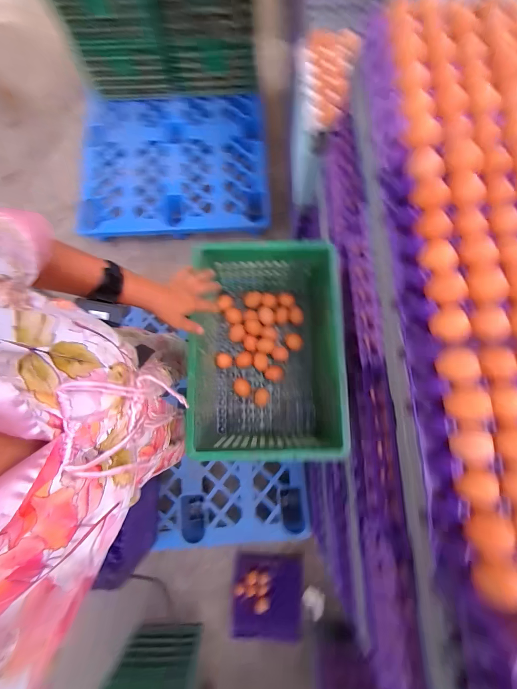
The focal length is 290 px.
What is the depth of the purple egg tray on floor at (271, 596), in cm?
123.2
